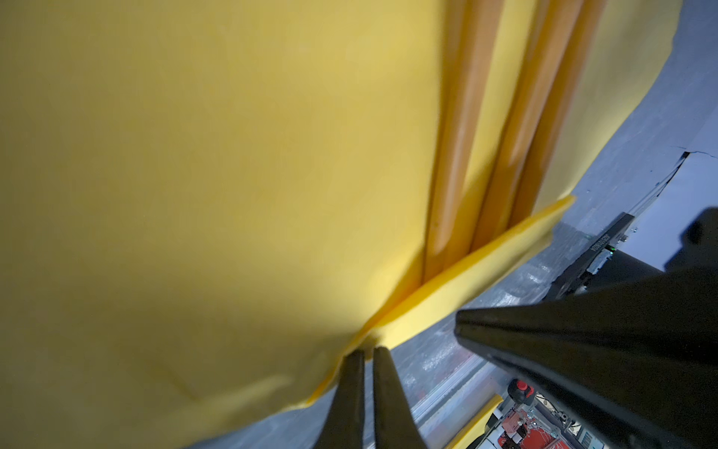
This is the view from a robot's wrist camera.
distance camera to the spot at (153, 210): 0.04 meters.
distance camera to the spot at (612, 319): 0.08 meters.
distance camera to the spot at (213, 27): 0.03 meters.
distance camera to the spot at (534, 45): 0.06 meters.
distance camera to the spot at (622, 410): 0.07 meters.
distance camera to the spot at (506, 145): 0.08 meters.
